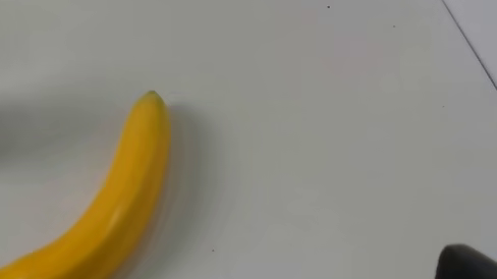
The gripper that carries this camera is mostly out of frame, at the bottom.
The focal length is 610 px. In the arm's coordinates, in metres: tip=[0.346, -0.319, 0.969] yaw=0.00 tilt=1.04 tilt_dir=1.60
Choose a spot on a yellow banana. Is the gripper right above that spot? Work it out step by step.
Yellow banana: pixel (99, 214)
Going straight down, the gripper lands: below the image
Error right in the image ≈ -0.061 m
Error up in the image ≈ 0.134 m
Image right, in the arm's axes = (cos(yaw), sin(yaw)) = (cos(0.00), sin(0.00)) = (1.000, 0.000)
Image up, in the arm's axes = (-sin(yaw), cos(yaw)) = (0.000, 1.000)
Move = error right * image right + error up * image up = -0.061 * (1.000, 0.000) + 0.134 * (0.000, 1.000) = (-0.061, 0.134) m
New position = tip + move = (0.346, -0.319) + (-0.061, 0.134) = (0.285, -0.185) m
Distance to move = sqrt((-0.061)^2 + 0.134^2) = 0.147 m
Lined up (within 0.02 m)? 0.147 >= 0.02, so no
